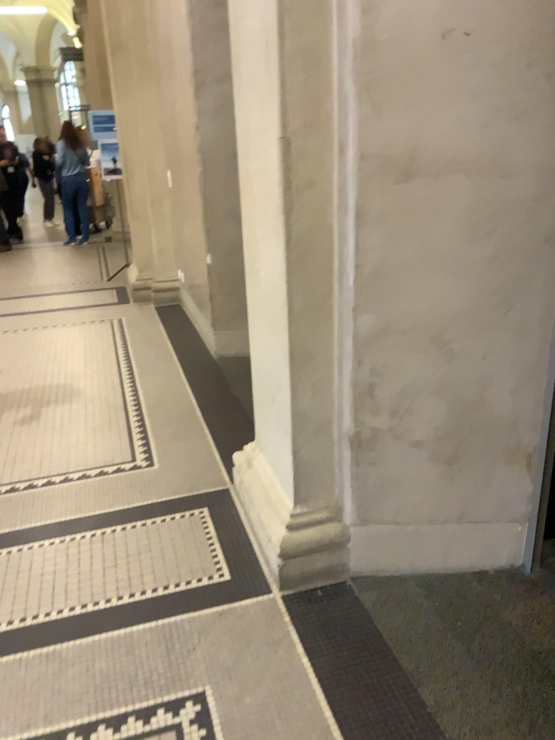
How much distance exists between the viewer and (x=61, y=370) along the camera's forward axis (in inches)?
173

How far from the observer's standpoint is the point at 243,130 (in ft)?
6.60

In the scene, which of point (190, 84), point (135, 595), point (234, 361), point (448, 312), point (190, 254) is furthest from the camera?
point (190, 254)

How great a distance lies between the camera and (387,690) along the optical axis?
1.75 meters

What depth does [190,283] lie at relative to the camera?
4875 millimetres

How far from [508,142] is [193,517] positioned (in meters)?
1.84

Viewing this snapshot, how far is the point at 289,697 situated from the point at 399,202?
1.44 meters

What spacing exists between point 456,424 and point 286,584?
80 cm

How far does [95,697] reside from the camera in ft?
5.83

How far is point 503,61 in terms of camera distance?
164cm

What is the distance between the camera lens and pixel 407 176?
1749 millimetres

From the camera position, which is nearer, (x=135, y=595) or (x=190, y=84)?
(x=135, y=595)

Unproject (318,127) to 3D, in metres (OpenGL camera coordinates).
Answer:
(0.11, 0.69, -1.76)

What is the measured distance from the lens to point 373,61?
1644 millimetres

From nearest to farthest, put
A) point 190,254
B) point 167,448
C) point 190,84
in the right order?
point 167,448 < point 190,84 < point 190,254

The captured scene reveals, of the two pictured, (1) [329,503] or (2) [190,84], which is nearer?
(1) [329,503]

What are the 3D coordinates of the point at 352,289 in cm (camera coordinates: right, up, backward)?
(22, 24, -187)

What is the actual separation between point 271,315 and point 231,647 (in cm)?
107

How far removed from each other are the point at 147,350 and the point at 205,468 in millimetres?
1972

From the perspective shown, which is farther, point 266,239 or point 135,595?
point 135,595

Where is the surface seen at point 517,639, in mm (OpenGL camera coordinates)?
(744, -845, -1923)

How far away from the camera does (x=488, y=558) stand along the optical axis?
2223 millimetres

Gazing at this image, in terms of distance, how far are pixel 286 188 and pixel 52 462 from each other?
2.01 m
